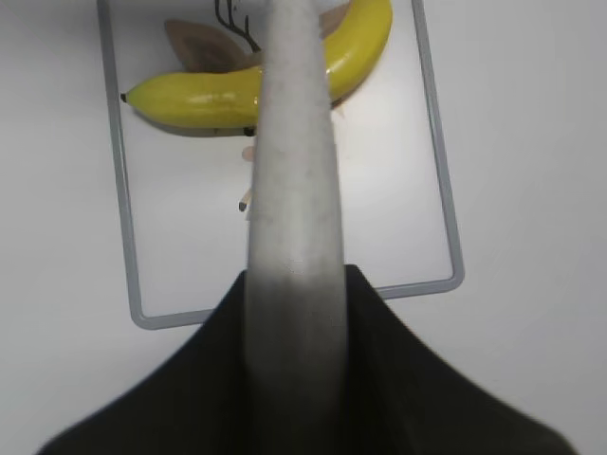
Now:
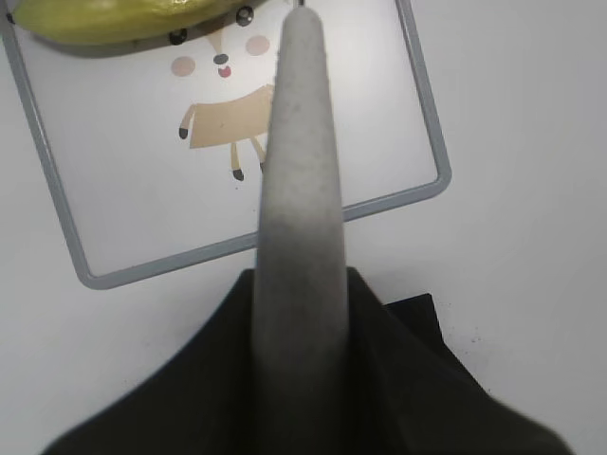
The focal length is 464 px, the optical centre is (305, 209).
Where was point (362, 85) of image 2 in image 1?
[396, 189]
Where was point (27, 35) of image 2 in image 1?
[130, 109]
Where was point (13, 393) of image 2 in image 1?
[49, 412]
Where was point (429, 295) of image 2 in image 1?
hidden
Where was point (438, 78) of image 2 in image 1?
[460, 192]
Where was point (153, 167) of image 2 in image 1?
[211, 231]
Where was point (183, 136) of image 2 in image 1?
[242, 209]
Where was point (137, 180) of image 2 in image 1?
[197, 240]
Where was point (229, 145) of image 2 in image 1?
hidden
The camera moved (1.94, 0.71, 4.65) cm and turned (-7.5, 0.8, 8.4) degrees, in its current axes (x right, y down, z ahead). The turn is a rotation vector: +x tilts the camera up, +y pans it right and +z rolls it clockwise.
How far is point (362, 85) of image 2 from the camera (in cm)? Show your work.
Same point in image 1: (396, 189)
Lens distortion: small
With the camera's turn undone = (396, 189) rotated by (7.5, -0.8, -8.4) degrees = (382, 115)
Parallax in y = 115 − 85 = 30 px
Pixels from centre = 115 − 209 = -94 px
Depth = (focal length × move down − pixels from centre × move ahead) ÷ parallax = (464 × 0.71 − (-94) × 4.65) ÷ 30 = (329.44 − (-437.1)) ÷ 30 = 766.54 ÷ 30 = 25.6 cm
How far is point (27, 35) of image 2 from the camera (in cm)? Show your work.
Same point in image 1: (130, 109)
Lens distortion: small
With the camera's turn undone = (130, 109) rotated by (7.5, -0.8, -8.4) degrees = (99, 71)
Parallax in x = 99 − 27 = 72 px
Pixels from centre = 99 − 305 = -206 px
Depth = (focal length × move right − pixels from centre × move ahead) ÷ parallax = (464 × 1.94 − (-206) × 4.65) ÷ 72 = (900.16 − (-957.9)) ÷ 72 = 1858.06 ÷ 72 = 25.8 cm
